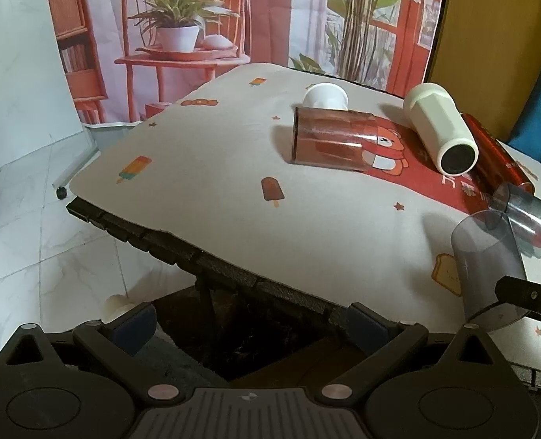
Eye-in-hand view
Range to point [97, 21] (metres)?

0.665 m

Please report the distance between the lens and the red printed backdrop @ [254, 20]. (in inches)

25.9 in

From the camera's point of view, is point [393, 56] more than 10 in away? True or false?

true

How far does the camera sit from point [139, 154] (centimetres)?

33.6 cm

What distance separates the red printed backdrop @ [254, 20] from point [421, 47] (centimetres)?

44.7 cm

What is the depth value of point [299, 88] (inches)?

20.0 in

